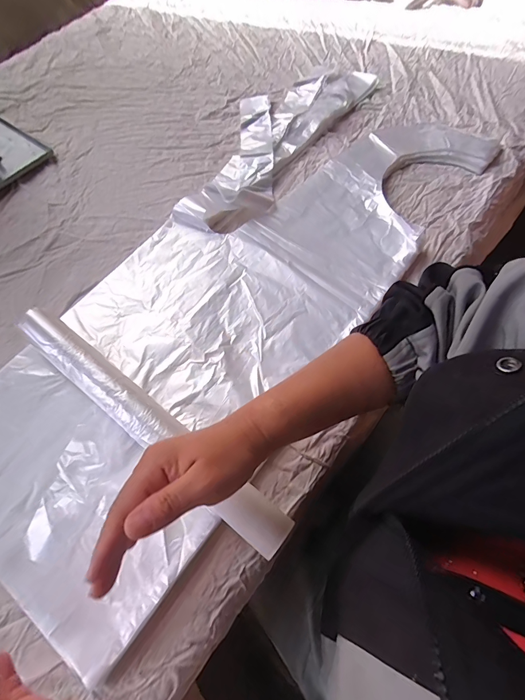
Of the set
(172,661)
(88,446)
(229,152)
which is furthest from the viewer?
(229,152)

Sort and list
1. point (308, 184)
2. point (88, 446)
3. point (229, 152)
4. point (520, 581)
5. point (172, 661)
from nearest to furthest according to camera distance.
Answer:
1. point (520, 581)
2. point (172, 661)
3. point (88, 446)
4. point (308, 184)
5. point (229, 152)

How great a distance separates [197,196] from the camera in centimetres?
51.0

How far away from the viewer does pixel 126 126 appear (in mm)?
626

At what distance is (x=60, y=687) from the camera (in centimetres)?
30.6

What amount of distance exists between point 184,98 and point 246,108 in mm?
122

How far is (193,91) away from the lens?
0.654 metres

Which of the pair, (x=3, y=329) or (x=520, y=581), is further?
(x=3, y=329)

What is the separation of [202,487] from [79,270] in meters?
0.401

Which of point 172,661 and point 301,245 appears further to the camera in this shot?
point 301,245

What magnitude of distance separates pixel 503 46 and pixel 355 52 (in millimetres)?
268

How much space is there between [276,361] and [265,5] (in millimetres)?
826

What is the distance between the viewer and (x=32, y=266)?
1.639 ft

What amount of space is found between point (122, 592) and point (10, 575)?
0.110 m

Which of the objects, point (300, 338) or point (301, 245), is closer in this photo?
point (300, 338)

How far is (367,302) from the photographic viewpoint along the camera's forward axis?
439mm

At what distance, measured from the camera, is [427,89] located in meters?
0.619

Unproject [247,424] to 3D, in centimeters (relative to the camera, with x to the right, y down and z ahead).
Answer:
(-1.1, 5.4, 25.9)

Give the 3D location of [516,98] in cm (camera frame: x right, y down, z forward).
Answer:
(42.9, -42.6, 60.4)

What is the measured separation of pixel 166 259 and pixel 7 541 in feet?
1.175

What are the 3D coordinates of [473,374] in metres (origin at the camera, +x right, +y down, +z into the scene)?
(0.116, 0.013, 0.195)

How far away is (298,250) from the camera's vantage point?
482 millimetres

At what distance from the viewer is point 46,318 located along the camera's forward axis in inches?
16.35
